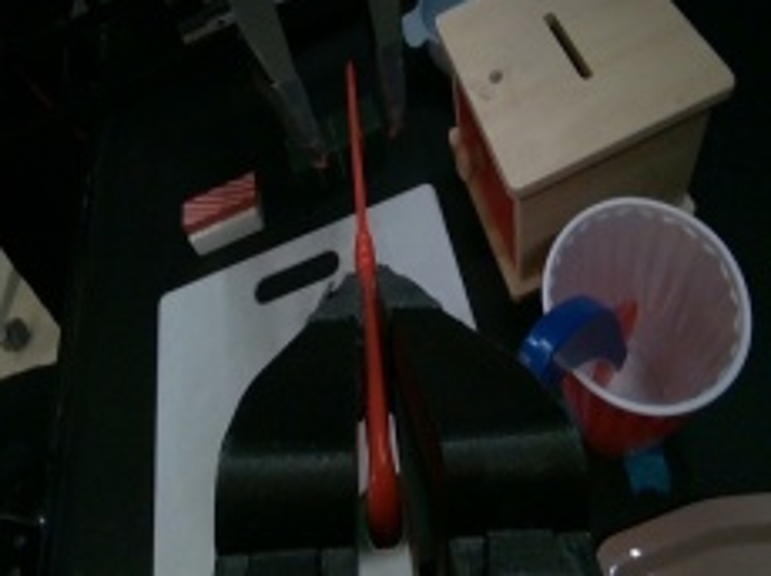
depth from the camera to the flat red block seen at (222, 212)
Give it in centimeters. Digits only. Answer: 51.6
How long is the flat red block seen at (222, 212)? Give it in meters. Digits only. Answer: 0.074
